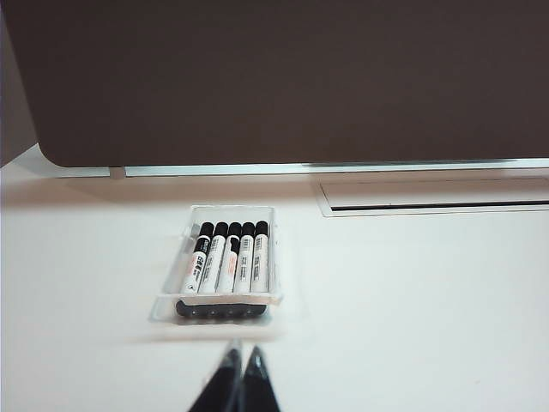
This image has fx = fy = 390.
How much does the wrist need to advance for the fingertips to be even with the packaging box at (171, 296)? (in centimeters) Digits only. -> 17.9
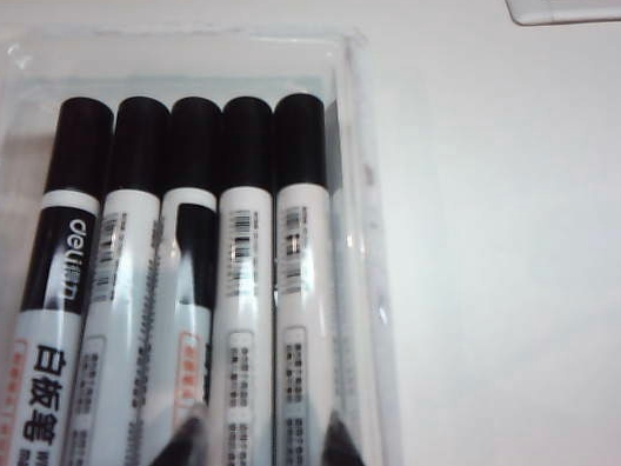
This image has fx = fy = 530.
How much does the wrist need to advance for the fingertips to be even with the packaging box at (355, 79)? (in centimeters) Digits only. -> 12.1
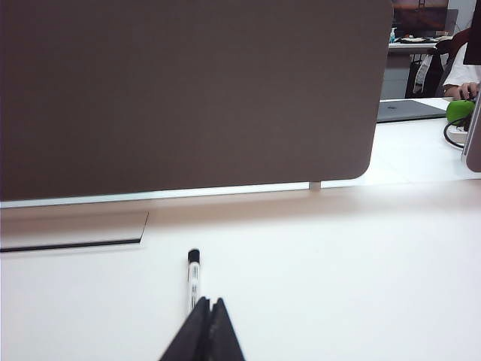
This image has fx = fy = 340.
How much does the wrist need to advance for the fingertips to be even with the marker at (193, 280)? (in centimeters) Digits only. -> 24.5
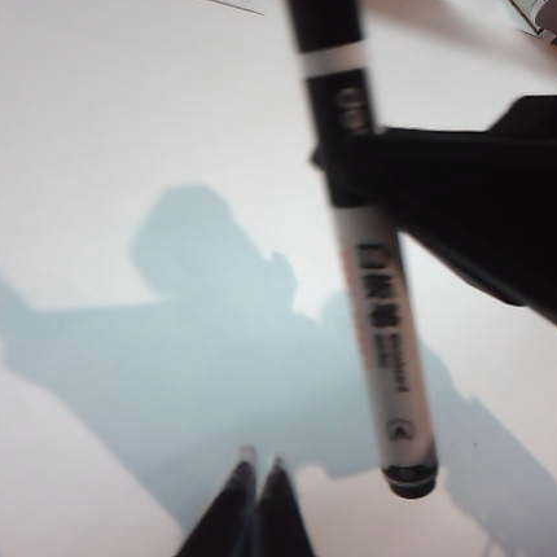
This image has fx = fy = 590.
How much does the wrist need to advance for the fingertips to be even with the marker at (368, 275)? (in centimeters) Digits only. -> 5.0
